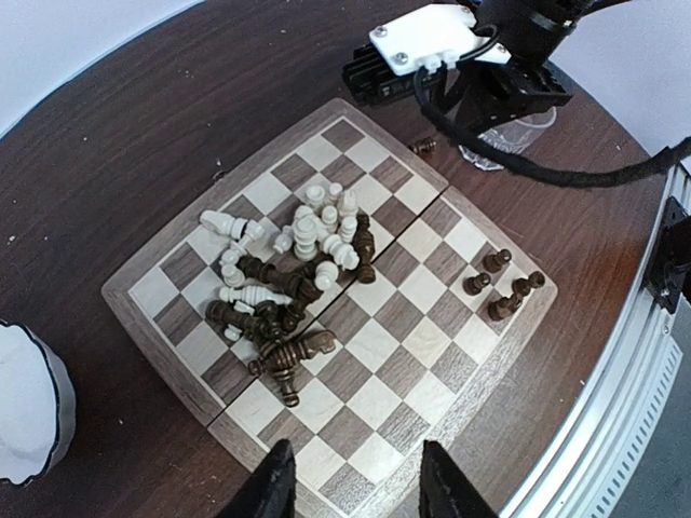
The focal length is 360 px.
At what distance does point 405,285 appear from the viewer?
28.4 cm

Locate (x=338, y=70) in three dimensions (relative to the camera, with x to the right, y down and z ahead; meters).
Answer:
(-0.020, -0.235, 0.387)

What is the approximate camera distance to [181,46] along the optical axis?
1.235ft

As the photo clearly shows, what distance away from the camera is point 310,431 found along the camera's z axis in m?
0.240

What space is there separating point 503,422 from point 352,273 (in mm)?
187

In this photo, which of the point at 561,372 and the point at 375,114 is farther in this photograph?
the point at 375,114

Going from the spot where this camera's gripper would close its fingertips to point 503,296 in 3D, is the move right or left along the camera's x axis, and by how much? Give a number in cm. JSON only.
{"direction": "right", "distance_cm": 12.6}

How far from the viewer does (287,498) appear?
0.268 ft

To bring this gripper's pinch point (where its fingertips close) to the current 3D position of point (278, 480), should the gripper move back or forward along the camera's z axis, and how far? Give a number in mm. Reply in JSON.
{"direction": "back", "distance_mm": 21}

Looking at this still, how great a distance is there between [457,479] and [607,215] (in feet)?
1.443

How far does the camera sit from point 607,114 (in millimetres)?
453

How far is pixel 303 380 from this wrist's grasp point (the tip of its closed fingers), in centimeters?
16.4

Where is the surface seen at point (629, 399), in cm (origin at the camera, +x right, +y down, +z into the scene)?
(29.9, 14.2, 30.1)

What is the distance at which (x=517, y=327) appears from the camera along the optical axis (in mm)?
287

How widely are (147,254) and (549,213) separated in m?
0.400

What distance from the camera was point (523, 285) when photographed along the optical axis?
0.936 feet

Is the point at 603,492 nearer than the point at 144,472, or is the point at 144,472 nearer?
the point at 144,472

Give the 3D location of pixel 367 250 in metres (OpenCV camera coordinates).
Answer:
(0.009, -0.014, 0.272)

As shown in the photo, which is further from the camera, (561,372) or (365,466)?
(561,372)

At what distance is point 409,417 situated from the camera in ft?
0.828

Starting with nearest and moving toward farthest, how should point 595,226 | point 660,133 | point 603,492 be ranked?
1. point 603,492
2. point 595,226
3. point 660,133

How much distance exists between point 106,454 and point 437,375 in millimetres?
283

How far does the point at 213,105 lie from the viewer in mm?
349

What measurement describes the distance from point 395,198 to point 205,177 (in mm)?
179

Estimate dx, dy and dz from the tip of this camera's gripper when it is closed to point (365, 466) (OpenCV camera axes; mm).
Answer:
(6, 89, 143)

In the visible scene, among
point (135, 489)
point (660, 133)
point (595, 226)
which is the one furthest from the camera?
point (660, 133)

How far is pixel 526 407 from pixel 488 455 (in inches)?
2.23
